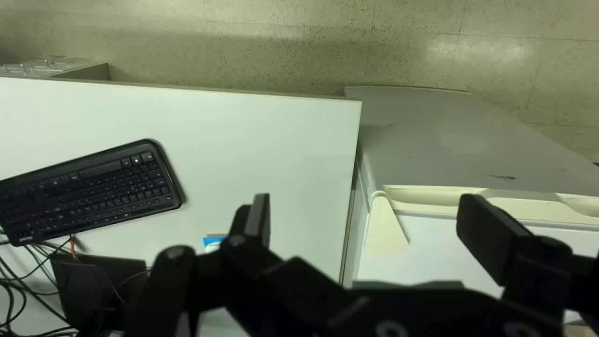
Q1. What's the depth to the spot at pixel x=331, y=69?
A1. approx. 4.6 ft

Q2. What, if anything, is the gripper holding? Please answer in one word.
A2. Nothing

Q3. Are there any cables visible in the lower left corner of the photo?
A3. Yes, there are.

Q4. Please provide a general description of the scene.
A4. The photo looks down on a white work surface bearing a black keyboard and a tangle of dark cables. To the right stands a white, box-like unit with a grey top, and a pale speckled floor extends across the upper part of the view. The dark gripper occupies the lower part of the image.

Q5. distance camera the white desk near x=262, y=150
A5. approx. 2.3 ft

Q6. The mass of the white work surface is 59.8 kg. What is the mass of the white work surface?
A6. The mass of the white work surface is 59.8 kg.

